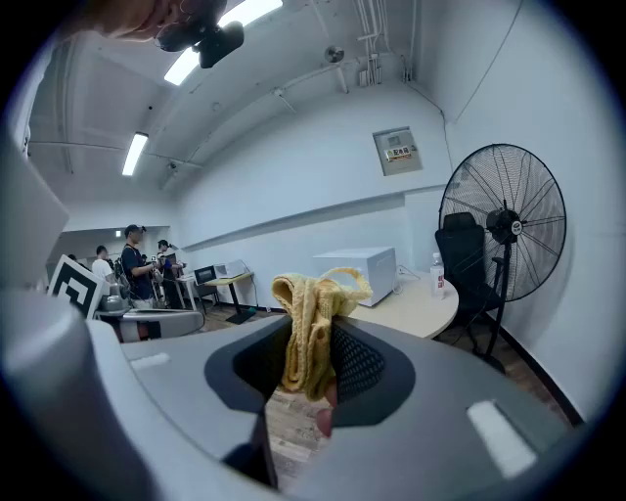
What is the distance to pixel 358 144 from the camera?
4.907 ft

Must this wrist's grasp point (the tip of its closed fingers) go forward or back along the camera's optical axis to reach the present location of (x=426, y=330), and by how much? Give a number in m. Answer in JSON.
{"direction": "forward", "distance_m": 0.309}

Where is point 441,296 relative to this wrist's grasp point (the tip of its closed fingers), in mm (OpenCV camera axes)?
(621, 193, 453)

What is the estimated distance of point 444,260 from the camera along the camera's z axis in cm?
120.7

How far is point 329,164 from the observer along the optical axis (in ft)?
5.43

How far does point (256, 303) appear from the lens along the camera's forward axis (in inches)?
100.86

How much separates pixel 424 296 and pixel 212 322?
123.42 inches

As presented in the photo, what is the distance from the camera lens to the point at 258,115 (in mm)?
1777

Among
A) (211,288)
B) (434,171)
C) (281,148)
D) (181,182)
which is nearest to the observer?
(434,171)

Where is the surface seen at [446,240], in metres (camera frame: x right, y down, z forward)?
(1.347, -0.057, 1.205)

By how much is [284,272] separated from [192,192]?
3017mm

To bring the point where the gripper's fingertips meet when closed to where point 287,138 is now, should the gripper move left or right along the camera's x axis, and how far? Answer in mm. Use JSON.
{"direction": "left", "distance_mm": 369}

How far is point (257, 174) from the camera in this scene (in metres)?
2.06

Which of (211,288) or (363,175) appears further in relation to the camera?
(211,288)

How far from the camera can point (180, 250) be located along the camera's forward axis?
3517mm

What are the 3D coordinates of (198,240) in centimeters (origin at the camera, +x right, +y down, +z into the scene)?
(-261.8, -12.8, 285.9)

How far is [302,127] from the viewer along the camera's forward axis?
5.615 ft

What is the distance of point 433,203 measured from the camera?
1305 millimetres

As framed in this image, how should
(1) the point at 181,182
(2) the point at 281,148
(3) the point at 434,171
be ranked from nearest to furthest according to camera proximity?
(3) the point at 434,171, (2) the point at 281,148, (1) the point at 181,182

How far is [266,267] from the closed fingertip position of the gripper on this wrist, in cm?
239.2

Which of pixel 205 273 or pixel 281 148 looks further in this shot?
pixel 205 273

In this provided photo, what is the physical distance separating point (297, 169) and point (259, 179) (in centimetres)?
65.4

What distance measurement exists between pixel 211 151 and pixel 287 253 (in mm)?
2537

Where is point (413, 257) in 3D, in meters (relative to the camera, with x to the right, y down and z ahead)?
(1.111, 0.134, 1.469)

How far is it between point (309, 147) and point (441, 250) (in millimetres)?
1957

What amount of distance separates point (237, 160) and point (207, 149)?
79.4 cm
